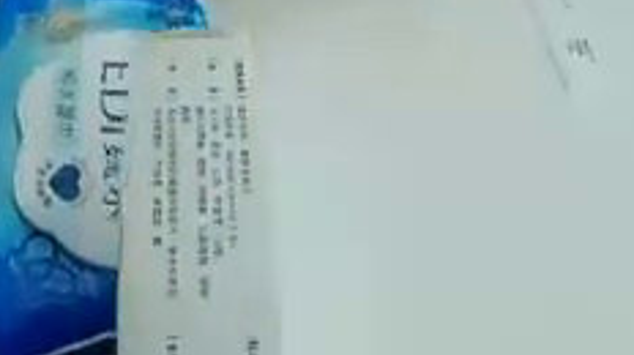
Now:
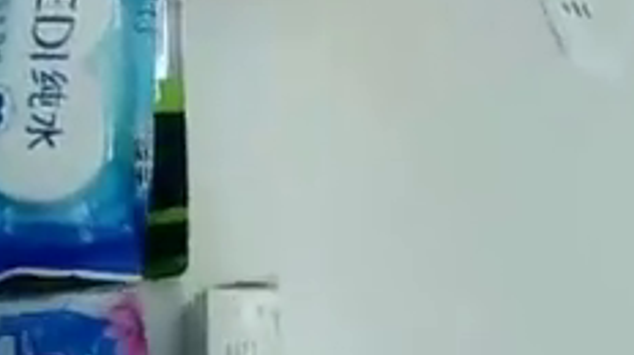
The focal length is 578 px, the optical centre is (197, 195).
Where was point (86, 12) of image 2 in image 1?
[145, 84]
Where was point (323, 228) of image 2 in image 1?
[363, 272]
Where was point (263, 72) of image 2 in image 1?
[304, 129]
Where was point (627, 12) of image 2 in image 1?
[625, 44]
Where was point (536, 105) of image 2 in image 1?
[544, 144]
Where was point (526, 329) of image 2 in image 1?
[536, 349]
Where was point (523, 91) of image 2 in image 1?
[532, 132]
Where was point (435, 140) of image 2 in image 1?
[457, 185]
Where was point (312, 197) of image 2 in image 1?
[353, 245]
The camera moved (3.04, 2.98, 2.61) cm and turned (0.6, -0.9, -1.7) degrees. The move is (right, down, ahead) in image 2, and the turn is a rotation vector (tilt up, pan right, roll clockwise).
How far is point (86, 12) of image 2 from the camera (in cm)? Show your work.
Match in image 1: (145, 84)
Lens distortion: too large to triangulate
Estimated depth ≈ 23.5 cm
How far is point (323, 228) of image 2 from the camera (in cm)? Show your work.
Match in image 1: (363, 272)
Lens distortion: too large to triangulate
Estimated depth ≈ 25.4 cm
